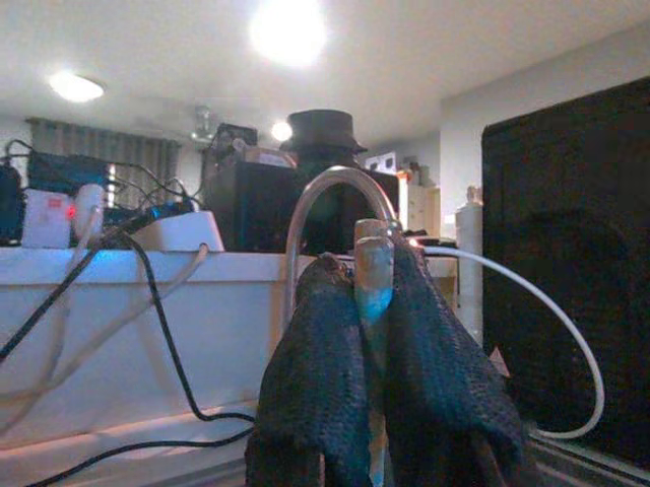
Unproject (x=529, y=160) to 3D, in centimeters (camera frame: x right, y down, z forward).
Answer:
(28.8, -12.5, 58.7)

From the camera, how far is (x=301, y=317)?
71mm

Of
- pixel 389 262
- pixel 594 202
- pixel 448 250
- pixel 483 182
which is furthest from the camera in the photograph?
pixel 483 182

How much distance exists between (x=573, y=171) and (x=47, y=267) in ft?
2.038

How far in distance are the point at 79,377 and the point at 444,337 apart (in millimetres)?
479

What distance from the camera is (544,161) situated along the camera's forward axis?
0.569 meters

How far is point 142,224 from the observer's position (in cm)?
46.4

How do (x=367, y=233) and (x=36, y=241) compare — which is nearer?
(x=367, y=233)

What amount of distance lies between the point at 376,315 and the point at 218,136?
784mm

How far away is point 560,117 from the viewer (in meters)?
0.549

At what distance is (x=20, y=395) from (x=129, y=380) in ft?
0.320

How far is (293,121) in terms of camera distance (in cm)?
80.8

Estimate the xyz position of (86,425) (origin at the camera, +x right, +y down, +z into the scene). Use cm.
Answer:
(-26.0, 19.1, 44.1)

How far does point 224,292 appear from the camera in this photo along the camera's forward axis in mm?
523

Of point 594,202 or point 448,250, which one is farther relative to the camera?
point 594,202

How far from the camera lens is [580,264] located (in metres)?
0.535

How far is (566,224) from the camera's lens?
548mm
